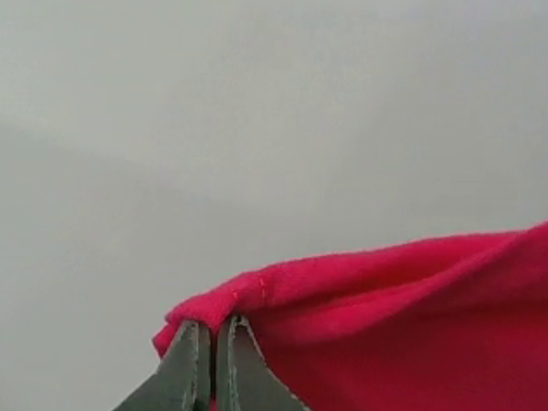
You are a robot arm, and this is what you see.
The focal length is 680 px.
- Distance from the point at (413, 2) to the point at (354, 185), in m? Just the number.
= 0.20
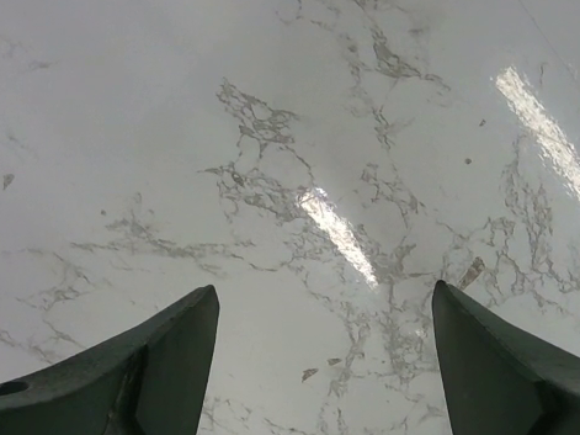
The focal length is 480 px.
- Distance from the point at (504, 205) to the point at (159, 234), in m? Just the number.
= 0.21
